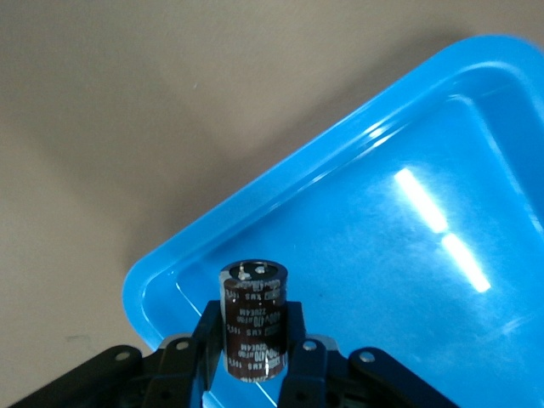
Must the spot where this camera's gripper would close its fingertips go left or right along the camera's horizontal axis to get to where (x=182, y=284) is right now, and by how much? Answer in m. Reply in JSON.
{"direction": "left", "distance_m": 0.051}

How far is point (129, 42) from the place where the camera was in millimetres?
187

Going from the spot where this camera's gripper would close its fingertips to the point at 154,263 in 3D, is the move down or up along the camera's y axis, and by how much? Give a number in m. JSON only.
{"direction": "up", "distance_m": 0.031}

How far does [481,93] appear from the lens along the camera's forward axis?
0.165 m

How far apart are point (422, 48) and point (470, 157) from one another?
0.213 feet

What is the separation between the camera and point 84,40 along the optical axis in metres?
0.189

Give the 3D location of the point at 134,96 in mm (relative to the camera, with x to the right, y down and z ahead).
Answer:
(-83, -66, 195)

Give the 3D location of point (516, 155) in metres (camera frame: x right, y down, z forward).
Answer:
(0.129, -0.028, 0.174)

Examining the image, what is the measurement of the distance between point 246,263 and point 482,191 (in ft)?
0.454

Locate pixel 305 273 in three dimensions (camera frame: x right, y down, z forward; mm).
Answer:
(20, 42, 209)

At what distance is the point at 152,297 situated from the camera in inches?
7.93

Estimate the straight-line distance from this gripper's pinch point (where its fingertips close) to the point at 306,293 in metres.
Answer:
0.058

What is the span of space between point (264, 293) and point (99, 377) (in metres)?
0.065

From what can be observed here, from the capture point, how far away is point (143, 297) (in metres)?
0.196

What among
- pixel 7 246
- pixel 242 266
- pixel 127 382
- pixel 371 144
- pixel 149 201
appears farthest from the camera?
pixel 7 246

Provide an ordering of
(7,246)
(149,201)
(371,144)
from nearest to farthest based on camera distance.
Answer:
(371,144) < (149,201) < (7,246)

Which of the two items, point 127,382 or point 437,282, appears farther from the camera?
point 437,282

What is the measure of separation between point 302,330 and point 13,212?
0.708ft

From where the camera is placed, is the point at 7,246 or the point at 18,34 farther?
the point at 7,246

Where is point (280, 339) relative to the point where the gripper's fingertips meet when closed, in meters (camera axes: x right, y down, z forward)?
(0.013, -0.004, -0.018)

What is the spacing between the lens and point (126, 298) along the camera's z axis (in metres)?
0.196

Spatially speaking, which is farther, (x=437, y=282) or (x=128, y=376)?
(x=437, y=282)

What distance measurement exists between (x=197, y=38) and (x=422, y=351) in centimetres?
23.9

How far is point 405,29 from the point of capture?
0.171 meters

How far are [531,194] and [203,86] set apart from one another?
194 millimetres

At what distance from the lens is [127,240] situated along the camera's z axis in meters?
0.220

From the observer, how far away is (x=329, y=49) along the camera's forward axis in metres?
0.178
